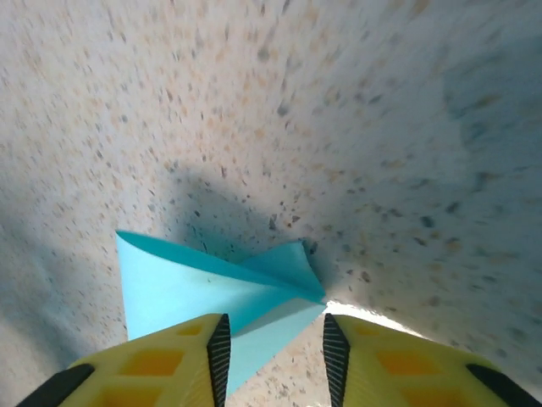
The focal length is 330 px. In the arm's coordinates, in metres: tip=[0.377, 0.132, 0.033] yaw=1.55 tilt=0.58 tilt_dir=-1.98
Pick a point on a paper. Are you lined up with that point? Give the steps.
Paper: pixel (269, 294)
Where the gripper would land: (297, 309)
Gap right in the picture ≈ -0.009 m
Gap up in the picture ≈ 0.005 m
Picture right, in the arm's axes = (cos(yaw), sin(yaw)) = (cos(1.55), sin(1.55)) = (0.021, 1.000)
Picture up, in the arm's axes = (-sin(yaw), cos(yaw)) = (-1.000, 0.021)
Move = gap right * picture right + gap up * picture up = -0.009 * (0.021, 1.000) + 0.005 * (-1.000, 0.021) = (-0.005, -0.009) m
Goal = tip + move = (0.377, 0.132) + (-0.005, -0.009) = (0.372, 0.123) m
Distance to move = sqrt((-0.005)^2 + (-0.009)^2) = 0.010 m
Lined up (within 0.02 m)? 0.010 < 0.02, so yes
